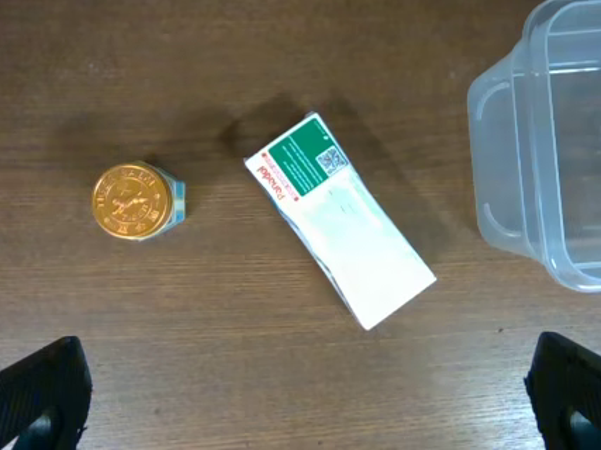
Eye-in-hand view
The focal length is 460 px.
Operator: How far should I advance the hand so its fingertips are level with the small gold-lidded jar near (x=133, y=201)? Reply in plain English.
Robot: The approach-axis offset between the TCP and the small gold-lidded jar near (x=133, y=201) is 13.7 cm.
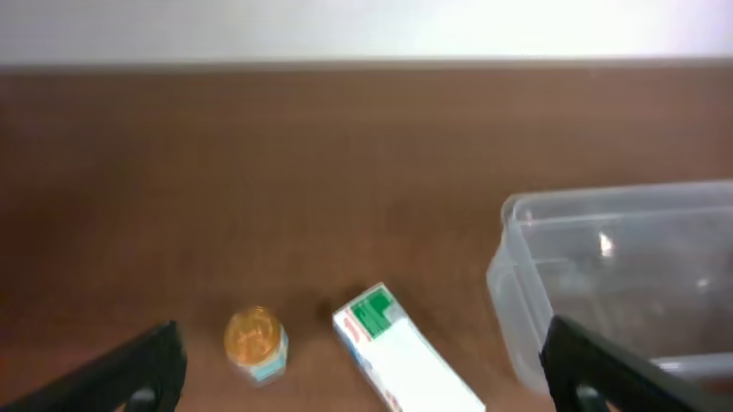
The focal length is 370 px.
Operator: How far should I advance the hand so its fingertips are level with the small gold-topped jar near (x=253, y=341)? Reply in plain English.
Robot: The approach-axis offset between the TCP and the small gold-topped jar near (x=253, y=341) is 12.4 cm.
